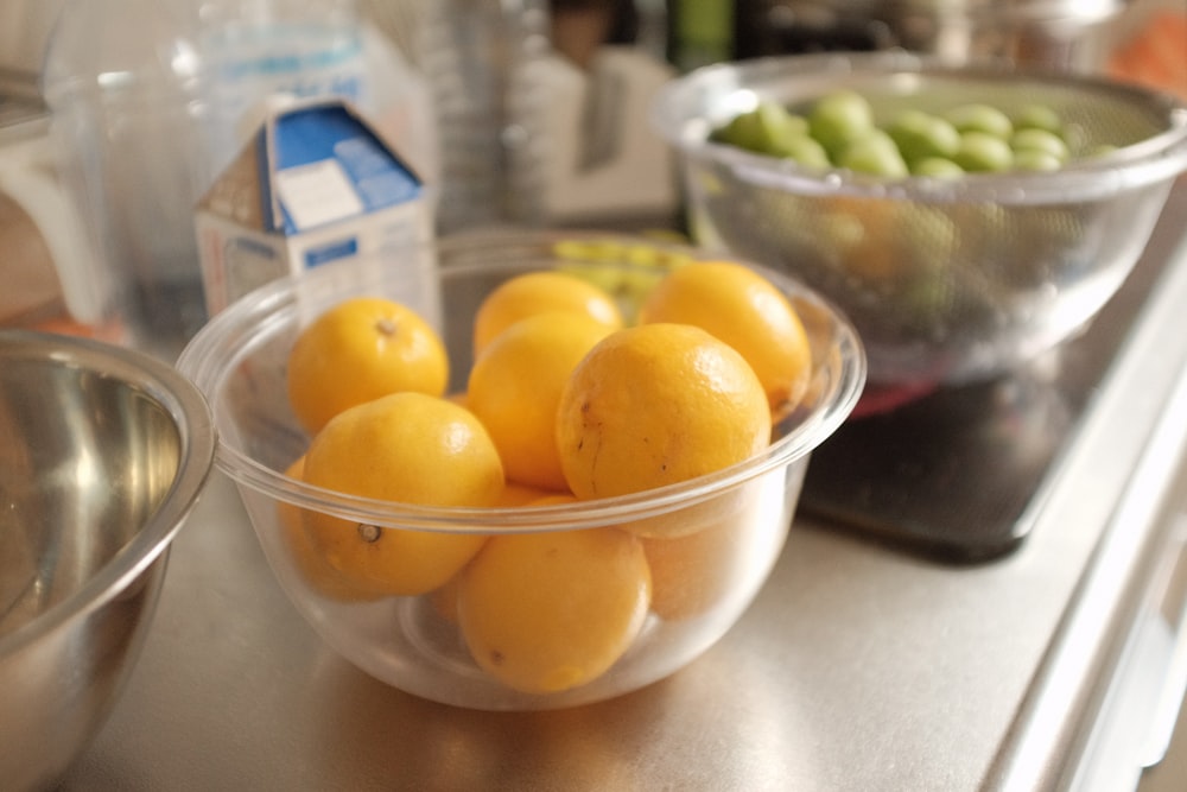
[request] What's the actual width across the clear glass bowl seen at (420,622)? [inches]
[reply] 7.6 inches
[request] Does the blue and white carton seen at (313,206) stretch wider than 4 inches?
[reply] no
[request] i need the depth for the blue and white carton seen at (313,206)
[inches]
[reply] 26.5 inches
